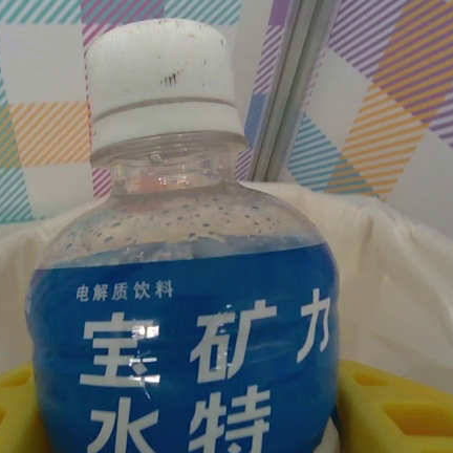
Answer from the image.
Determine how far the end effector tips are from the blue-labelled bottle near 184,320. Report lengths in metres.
About 0.040 m straight-line.
